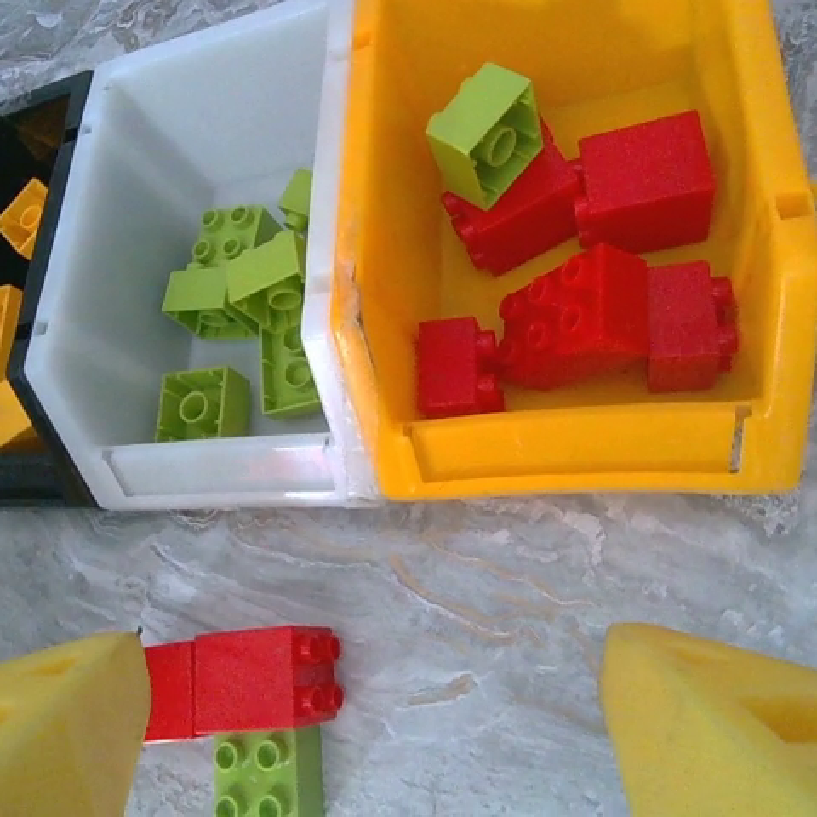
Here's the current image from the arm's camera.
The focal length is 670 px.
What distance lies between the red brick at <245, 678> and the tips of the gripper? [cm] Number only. 14.3
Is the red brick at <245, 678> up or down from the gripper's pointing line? down
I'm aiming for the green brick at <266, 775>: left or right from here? left
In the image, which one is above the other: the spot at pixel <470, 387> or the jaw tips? the spot at pixel <470, 387>
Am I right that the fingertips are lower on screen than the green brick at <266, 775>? no
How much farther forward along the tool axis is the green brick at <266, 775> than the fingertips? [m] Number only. 0.077
